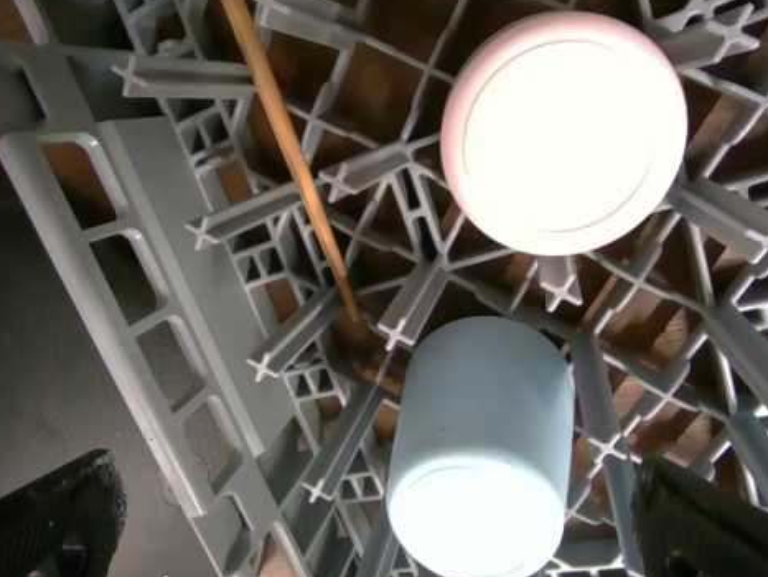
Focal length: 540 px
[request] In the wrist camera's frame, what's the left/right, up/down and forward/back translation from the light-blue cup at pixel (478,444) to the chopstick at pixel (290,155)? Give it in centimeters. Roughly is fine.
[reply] left 7 cm, up 11 cm and forward 6 cm
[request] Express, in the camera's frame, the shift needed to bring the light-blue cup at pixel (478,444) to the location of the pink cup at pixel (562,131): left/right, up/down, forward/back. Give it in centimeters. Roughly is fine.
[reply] right 1 cm, up 9 cm and back 4 cm
